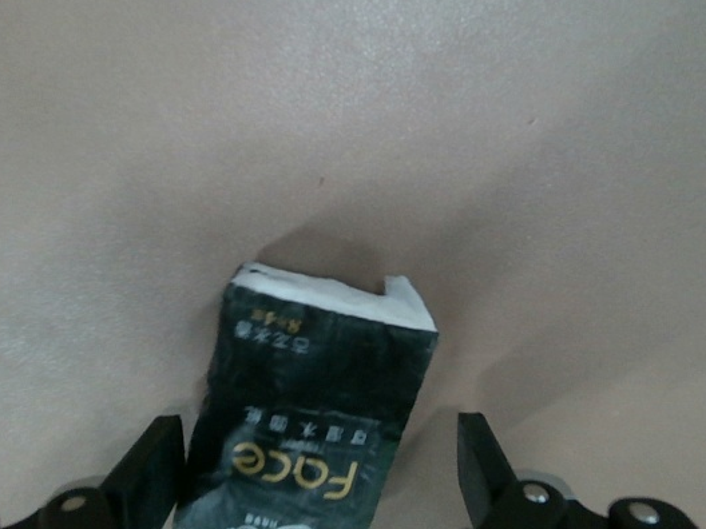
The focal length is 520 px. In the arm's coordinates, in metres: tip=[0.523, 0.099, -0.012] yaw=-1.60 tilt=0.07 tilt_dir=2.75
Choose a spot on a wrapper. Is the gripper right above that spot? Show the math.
Wrapper: pixel (312, 417)
Where the gripper would land: (320, 427)
Error right in the image ~ 0.001 m
Error up in the image ~ 0.022 m
Image right, in the arm's axes = (cos(yaw), sin(yaw)) = (cos(-1.60), sin(-1.60)) = (-0.029, -1.000)
Image up, in the arm's axes = (-sin(yaw), cos(yaw)) = (1.000, -0.029)
Move = error right * image right + error up * image up = 0.001 * (-0.029, -1.000) + 0.022 * (1.000, -0.029) = (0.022, -0.002) m
Goal = tip + move = (0.523, 0.099) + (0.022, -0.002) = (0.545, 0.097) m
Length of the move = sqrt(0.022**2 + (-0.002)**2) = 0.022 m
Lined up (within 0.02 m)? 0.022 >= 0.02, so no
